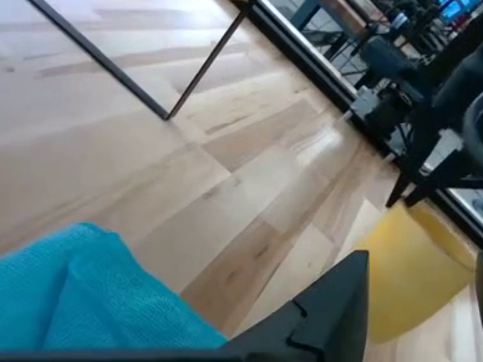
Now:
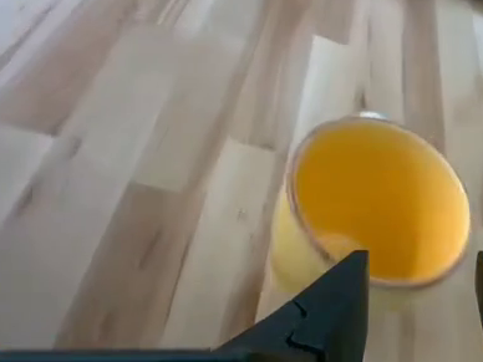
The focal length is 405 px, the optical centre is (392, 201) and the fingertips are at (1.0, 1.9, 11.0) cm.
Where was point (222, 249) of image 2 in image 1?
[294, 279]
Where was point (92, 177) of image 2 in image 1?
[242, 200]
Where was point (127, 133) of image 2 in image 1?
[263, 191]
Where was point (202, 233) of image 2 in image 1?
[284, 266]
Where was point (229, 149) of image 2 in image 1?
[310, 230]
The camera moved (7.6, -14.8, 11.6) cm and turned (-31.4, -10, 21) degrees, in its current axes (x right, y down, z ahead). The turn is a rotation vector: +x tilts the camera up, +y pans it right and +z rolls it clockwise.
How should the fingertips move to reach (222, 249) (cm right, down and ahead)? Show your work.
Same point in image 1: (294, 279)
Lens distortion: small
Without the rotation = (294, 279) rotated by (31.4, 10, -21) degrees = (358, 73)
Disparity in y = 73 − 249 = -176 px
Pixels from centre = 73 − 201 = -128 px
Depth = (focal length × move down − pixels from centre × move ahead) / disparity = (405 × (-14.8) − (-128) × 11.6) / (-176) = (-5994 − (-1484.8)) / (-176) = -4509.2 / (-176) = 25.6 cm
Right of the camera = (x − centre x) × depth / focal length = (222 − 392) × 25.6 / 405 = -10.7 cm
Down from the camera = (y − centre y) × depth / focal length = (249 − 201) × 25.6 / 405 = 3.0 cm
From the fingertips = (right, down, depth) − fingertips = (-10.7, 3.0, 25.6) − (1.0, 1.9, 11.0) = (-11.7, 1.1, 14.6) cm
Between the fingers? no
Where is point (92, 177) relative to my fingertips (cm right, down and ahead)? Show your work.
Same point in image 1: (242, 200)
Lens distortion: small
Without the rotation = (242, 200) rotated by (31.4, 10, -21) degrees = (272, 14)
Disparity in x = 272 − 92 = 180 px
Pixels from centre = 272 − 392 = -120 px
Depth = (focal length × move right − pixels from centre × move ahead) / disparity = (405 × 7.6 − (-120) × 11.6) / 180 = (3078 − (-1392)) / 180 = 4470 / 180 = 24.8 cm
Right of the camera ≈ -18.6 cm
Down from the camera ≈ -1.5 cm
From the fingertips = (right, down, depth) − fingertips = (-18.6, -1.5, 24.8) − (1.0, 1.9, 11.0) = (-19.6, -3.4, 13.8) cm
Between the fingers? no
